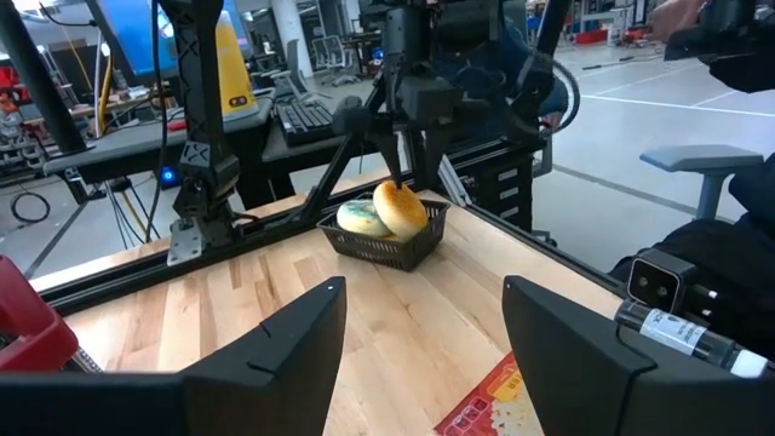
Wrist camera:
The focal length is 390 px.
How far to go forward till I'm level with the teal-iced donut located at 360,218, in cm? Roughly 37.3 centimetres ahead of the tips.
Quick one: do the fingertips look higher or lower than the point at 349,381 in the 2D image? The fingertips are higher in the 2D image.
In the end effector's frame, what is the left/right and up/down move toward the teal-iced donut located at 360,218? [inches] Move 2.0 inches to the left and 4.4 inches down.
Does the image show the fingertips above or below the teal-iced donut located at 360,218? In the image, the fingertips are below the teal-iced donut located at 360,218.
